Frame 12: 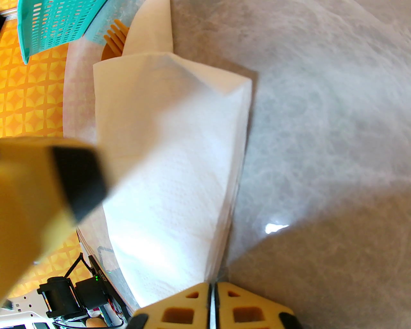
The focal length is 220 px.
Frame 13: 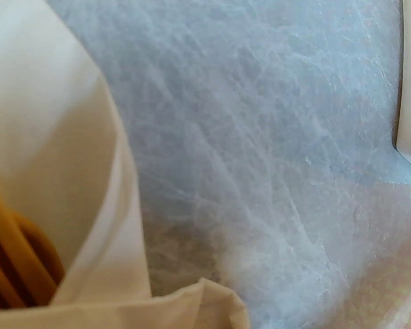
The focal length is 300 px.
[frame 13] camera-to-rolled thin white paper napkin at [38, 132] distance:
1.9 inches.
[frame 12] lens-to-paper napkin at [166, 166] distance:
3.3 inches.
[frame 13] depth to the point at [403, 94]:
5.6 inches.
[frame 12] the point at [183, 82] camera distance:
2.8 inches.
